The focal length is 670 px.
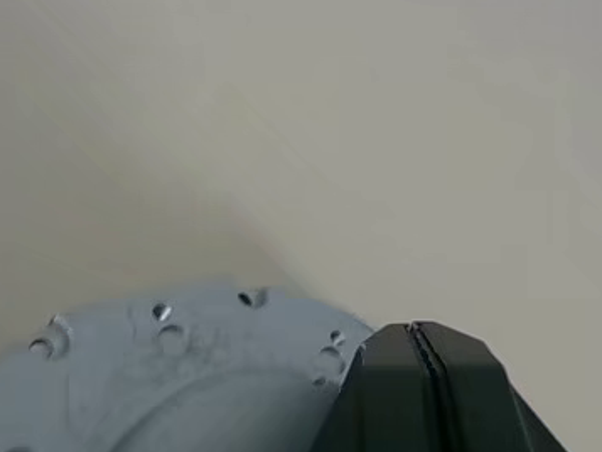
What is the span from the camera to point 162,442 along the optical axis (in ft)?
0.278

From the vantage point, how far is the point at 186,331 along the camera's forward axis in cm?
9.6

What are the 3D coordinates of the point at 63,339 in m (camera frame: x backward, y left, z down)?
(-0.091, 0.033, 0.016)

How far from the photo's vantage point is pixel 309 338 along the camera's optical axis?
10.2cm

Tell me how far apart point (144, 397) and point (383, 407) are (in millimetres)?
36

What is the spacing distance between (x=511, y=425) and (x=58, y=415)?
56 mm

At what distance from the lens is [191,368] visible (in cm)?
9.3

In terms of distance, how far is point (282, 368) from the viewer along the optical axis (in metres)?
0.097

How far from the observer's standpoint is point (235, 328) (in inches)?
3.91

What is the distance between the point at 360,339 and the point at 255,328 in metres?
0.016

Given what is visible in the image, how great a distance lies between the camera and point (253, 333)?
0.100 meters

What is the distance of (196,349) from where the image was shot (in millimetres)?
95

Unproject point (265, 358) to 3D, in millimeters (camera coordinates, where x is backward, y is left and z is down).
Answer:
(-97, 5, 20)

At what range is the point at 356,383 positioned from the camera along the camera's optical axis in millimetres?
75

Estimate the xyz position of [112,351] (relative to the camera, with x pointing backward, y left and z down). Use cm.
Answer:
(-9.2, 2.6, 1.7)
